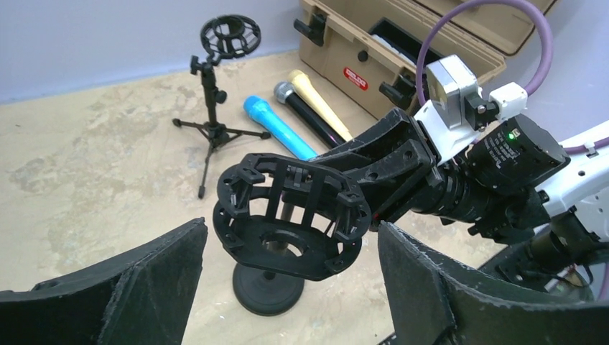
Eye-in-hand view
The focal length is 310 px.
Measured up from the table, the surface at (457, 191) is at 27.2 cm.
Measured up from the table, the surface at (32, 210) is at 0.0 cm.
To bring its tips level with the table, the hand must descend 34.9 cm.
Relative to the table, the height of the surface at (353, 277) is 0.0 cm.
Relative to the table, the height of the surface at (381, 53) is 17.1 cm.
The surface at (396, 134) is 30.7 cm above the table.
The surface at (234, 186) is 31.3 cm above the table.
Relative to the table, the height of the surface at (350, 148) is 29.0 cm.
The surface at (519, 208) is 26.8 cm above the table.
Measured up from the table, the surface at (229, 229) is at 29.2 cm.
